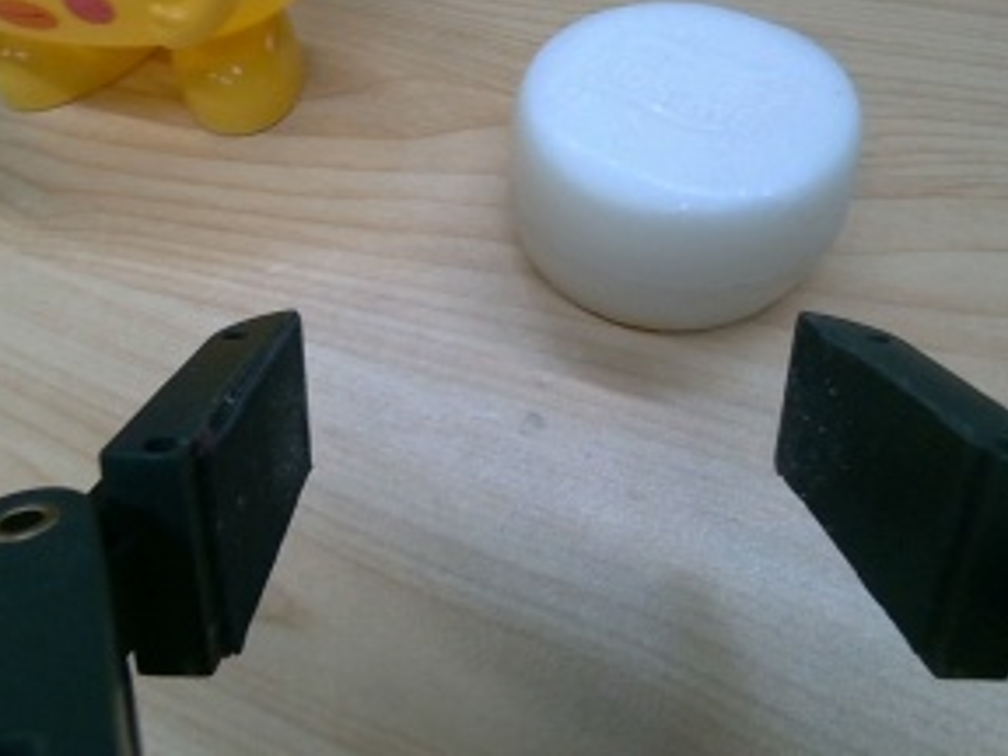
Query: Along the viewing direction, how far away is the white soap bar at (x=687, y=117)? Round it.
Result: 13 centimeters
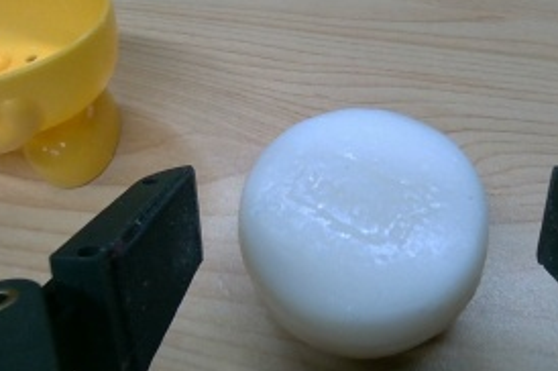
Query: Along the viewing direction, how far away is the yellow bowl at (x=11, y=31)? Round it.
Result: 16 centimeters
